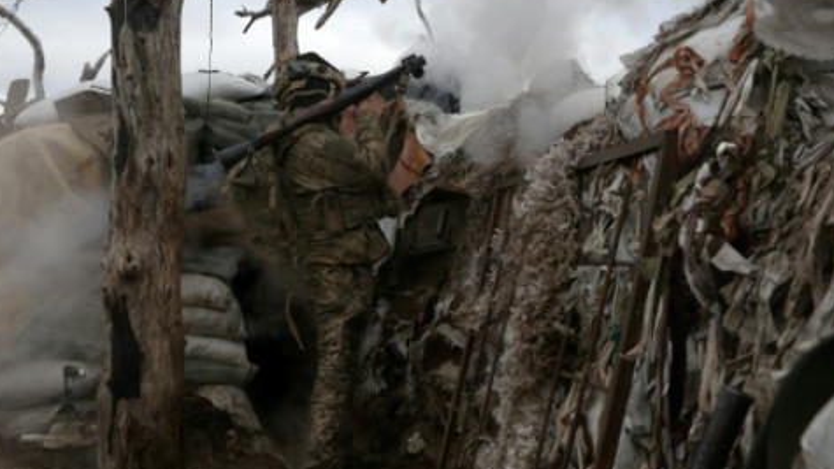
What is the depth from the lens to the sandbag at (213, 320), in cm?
499.6
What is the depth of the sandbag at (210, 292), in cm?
502.3
